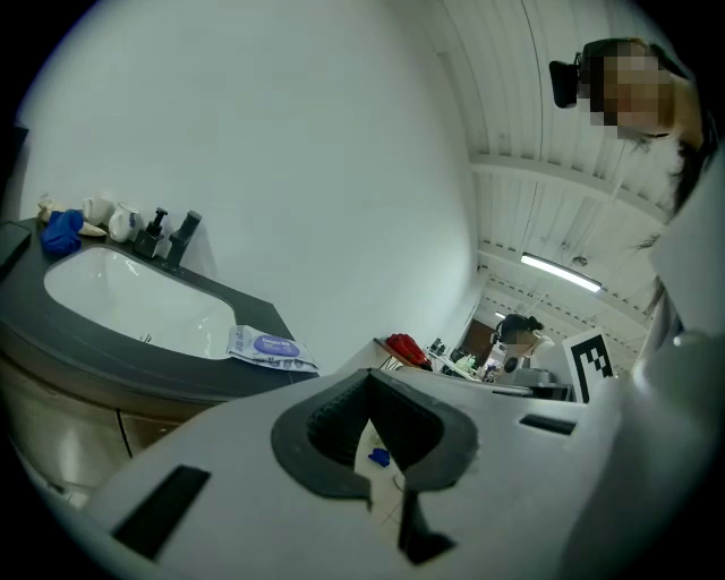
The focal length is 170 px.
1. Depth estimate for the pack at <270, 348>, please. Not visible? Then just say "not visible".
Somewhere near 13.8 inches.
